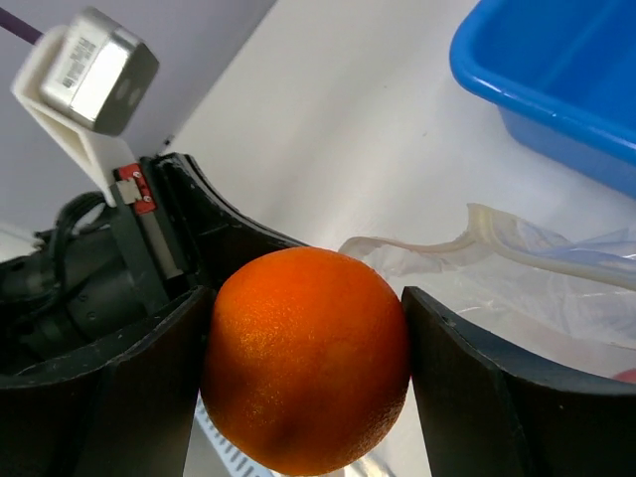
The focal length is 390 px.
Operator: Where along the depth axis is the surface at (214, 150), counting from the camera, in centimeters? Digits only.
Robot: 56.4
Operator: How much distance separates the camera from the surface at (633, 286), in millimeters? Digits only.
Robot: 295
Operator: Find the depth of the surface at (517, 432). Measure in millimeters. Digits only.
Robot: 67
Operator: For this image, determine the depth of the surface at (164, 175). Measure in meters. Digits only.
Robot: 0.163
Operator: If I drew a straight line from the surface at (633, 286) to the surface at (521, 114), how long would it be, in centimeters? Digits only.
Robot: 16.5
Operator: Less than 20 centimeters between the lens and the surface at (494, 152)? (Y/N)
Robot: N
